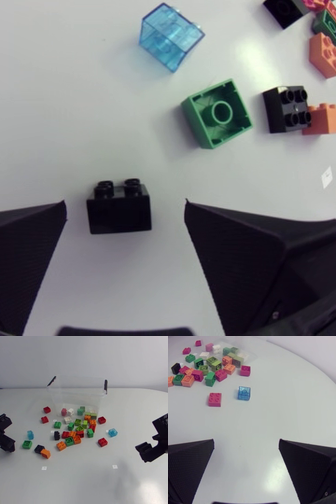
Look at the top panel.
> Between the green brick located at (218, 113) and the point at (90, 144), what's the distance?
From the green brick located at (218, 113) to the point at (90, 144) it is 0.081 m.
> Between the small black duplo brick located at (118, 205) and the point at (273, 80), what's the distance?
From the small black duplo brick located at (118, 205) to the point at (273, 80) it is 0.147 m.
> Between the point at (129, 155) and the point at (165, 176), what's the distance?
From the point at (129, 155) to the point at (165, 176) it is 0.027 m.
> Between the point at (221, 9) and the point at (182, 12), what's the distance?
From the point at (221, 9) to the point at (182, 12) it is 0.036 m.
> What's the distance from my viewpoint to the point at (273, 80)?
The point at (273, 80) sits 0.145 m from the camera.
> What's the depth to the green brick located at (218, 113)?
In camera coordinates, the green brick located at (218, 113) has a depth of 0.123 m.
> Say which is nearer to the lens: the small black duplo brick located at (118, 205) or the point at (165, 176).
Weighing the small black duplo brick located at (118, 205) against the point at (165, 176) for camera distance, the nearer is the small black duplo brick located at (118, 205).
